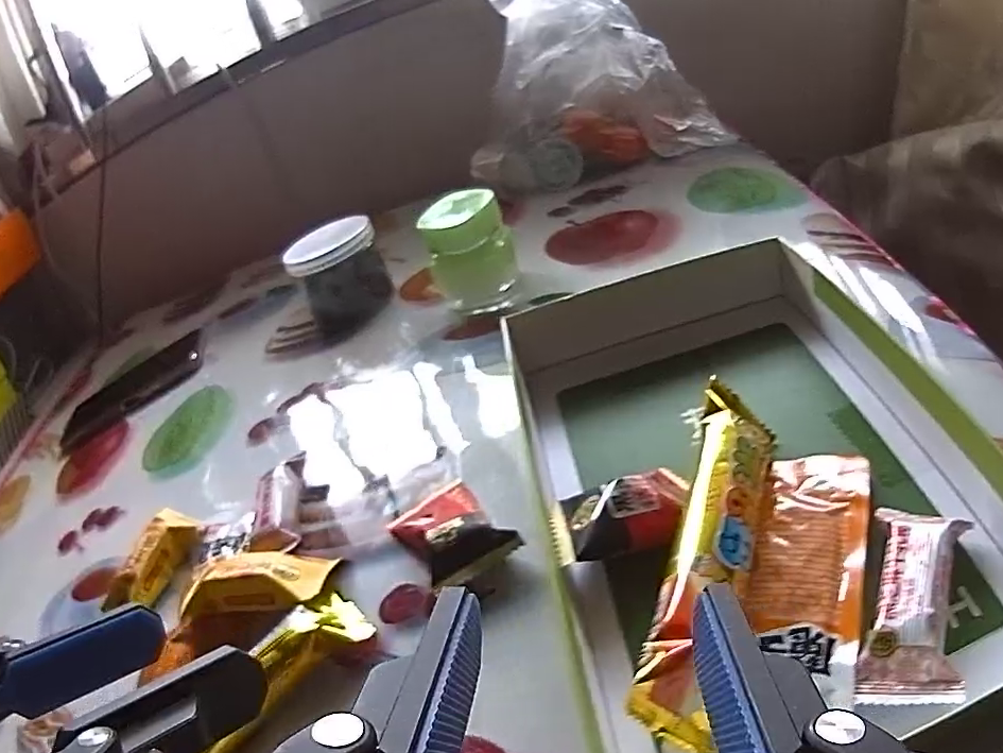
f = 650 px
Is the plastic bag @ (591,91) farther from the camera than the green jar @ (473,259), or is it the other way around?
the plastic bag
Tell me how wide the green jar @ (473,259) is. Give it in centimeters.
approx. 5.4 cm
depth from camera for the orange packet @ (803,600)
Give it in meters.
approx. 0.191 m
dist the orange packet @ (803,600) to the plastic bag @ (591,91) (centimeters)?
approx. 44.4 cm
